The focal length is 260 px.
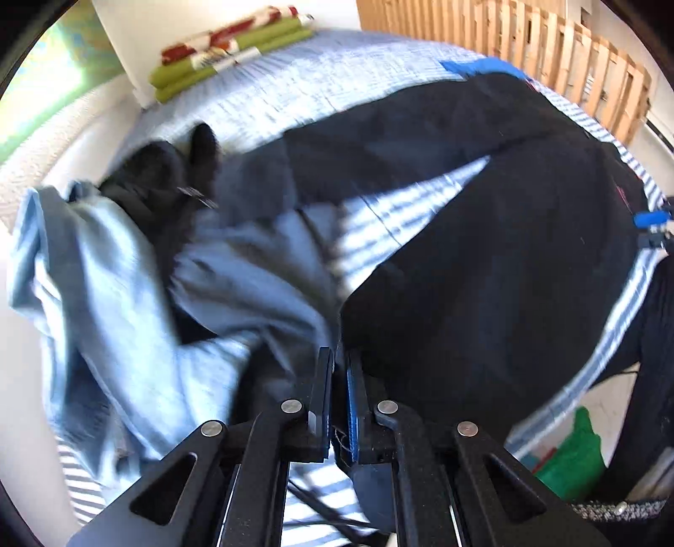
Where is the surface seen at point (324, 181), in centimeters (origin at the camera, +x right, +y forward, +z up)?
(-1.3, 24.9, 10.6)

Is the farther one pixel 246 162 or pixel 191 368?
pixel 246 162

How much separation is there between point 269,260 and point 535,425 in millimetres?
259

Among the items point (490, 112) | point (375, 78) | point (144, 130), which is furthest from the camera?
point (144, 130)

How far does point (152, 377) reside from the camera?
143mm

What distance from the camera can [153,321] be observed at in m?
0.156

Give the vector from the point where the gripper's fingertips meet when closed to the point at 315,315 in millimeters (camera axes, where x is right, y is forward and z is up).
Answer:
(-17, 63, 12)

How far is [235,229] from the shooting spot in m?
0.224

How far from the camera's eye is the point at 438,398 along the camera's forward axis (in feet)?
0.531

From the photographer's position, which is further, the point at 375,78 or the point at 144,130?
the point at 144,130

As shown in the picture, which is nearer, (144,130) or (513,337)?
(513,337)

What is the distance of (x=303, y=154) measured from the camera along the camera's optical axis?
0.837 ft

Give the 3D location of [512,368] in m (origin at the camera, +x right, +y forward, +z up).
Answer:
(0.137, 0.162, -0.066)

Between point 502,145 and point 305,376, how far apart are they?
0.349 metres

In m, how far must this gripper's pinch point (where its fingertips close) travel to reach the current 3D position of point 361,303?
0.069

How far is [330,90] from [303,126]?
231 millimetres

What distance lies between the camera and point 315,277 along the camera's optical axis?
21.2 centimetres

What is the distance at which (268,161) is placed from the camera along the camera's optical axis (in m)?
0.259

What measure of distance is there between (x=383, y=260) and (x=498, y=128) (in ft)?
0.909

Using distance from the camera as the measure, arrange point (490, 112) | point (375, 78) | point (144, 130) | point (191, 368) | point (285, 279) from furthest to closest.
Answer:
point (144, 130) → point (375, 78) → point (490, 112) → point (285, 279) → point (191, 368)

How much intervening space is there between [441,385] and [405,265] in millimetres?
99

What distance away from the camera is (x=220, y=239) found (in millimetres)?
217

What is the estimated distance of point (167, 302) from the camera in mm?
167

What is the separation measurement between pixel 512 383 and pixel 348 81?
58.8 cm

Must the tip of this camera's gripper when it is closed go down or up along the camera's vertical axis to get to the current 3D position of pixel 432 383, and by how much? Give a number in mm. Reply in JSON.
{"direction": "down", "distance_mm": 36}

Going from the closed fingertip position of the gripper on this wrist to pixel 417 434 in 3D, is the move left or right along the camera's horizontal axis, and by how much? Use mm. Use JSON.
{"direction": "right", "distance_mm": 22}

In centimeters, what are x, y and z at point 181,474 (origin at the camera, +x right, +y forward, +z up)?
(-4.1, 4.5, -5.0)
